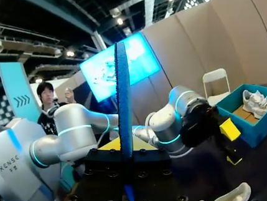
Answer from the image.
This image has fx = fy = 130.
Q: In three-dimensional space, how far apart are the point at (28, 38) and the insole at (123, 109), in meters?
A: 5.463
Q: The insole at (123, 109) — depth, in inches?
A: 3.1
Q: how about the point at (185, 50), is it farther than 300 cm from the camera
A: No
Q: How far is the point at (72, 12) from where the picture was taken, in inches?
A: 148.6
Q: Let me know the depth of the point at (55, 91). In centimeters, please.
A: 265.4
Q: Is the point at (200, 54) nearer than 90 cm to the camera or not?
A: No
